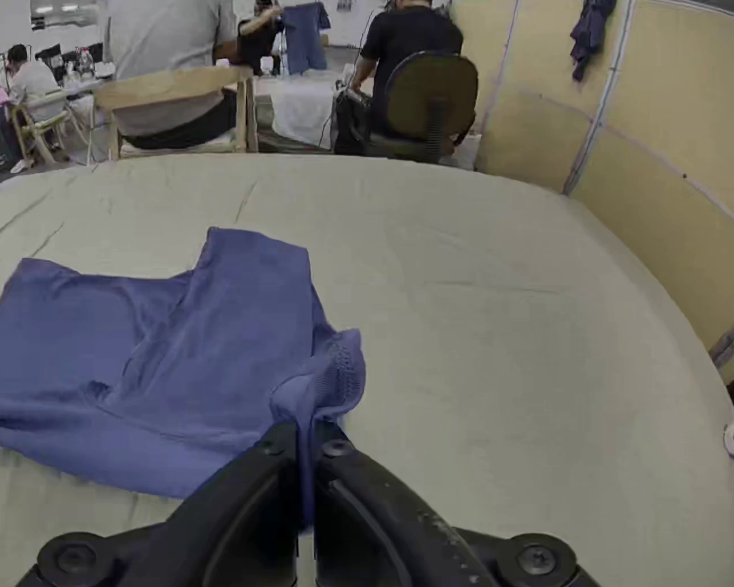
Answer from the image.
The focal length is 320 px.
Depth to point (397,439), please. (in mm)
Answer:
287 millimetres
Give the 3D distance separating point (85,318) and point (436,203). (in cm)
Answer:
65.9 centimetres
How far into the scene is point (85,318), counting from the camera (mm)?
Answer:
299 millimetres
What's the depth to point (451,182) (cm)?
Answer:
77.6 centimetres
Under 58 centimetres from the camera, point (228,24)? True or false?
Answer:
false
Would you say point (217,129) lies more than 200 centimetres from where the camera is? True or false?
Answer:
false
